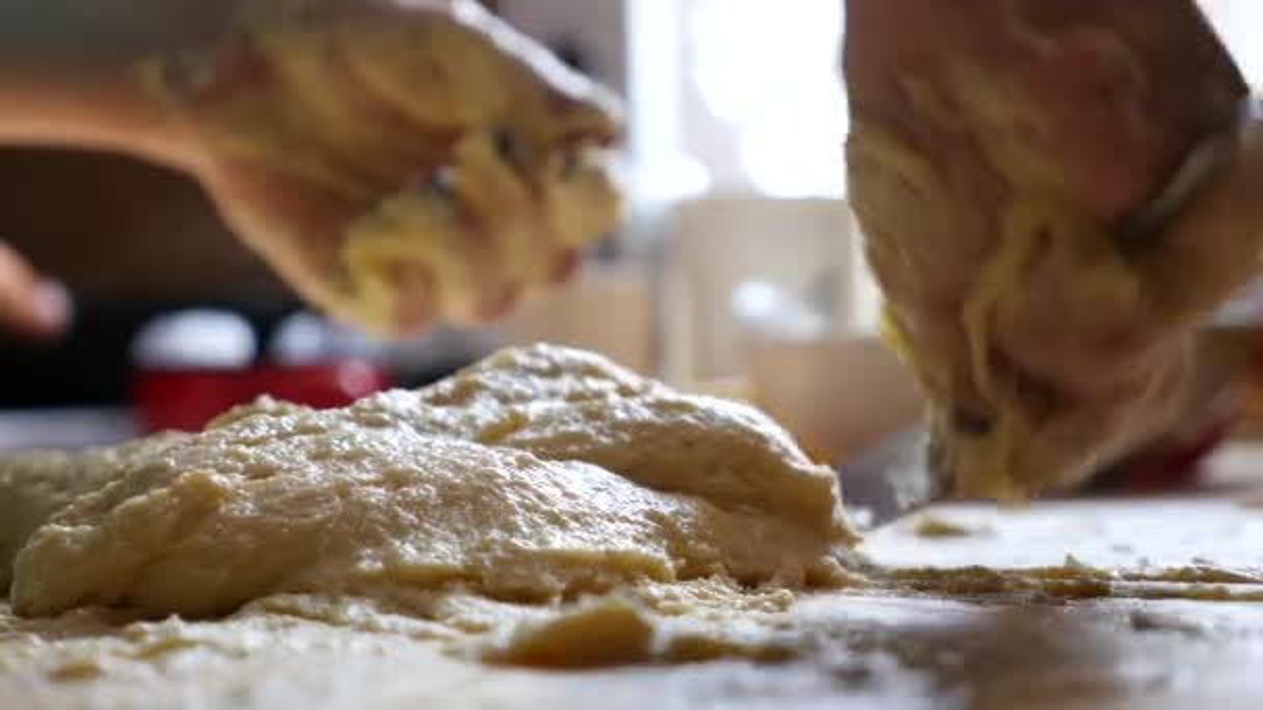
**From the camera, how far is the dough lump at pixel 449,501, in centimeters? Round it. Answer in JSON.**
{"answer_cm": 64}

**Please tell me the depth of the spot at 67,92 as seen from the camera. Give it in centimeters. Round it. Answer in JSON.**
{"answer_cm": 102}

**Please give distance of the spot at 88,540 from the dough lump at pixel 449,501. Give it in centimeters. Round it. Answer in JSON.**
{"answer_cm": 10}

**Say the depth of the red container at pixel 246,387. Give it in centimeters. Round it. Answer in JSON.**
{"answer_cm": 123}

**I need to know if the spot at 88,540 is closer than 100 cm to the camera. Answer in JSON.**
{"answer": true}

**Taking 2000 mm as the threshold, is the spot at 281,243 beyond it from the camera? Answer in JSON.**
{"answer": false}

